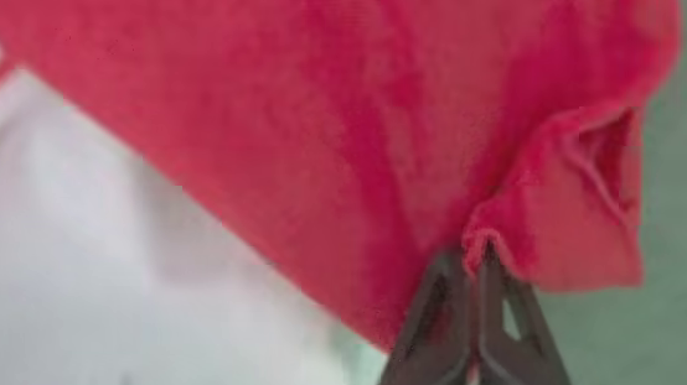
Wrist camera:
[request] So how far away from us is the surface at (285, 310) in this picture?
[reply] 13.4 centimeters.
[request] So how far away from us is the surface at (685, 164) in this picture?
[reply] 11.1 centimeters.
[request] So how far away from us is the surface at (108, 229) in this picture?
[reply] 13.7 centimeters.
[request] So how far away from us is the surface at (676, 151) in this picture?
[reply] 11.1 centimeters.
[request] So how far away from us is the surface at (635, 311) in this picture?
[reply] 12.5 centimeters.
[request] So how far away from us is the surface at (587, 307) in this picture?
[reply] 12.8 centimeters.
